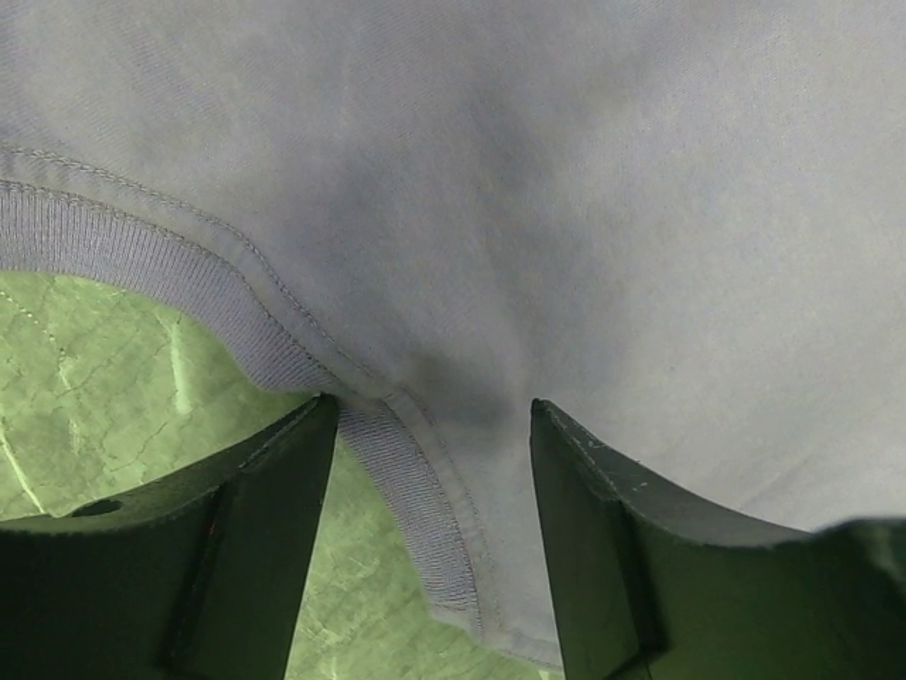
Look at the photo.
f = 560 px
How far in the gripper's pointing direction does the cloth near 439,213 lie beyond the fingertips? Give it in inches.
1.3 inches

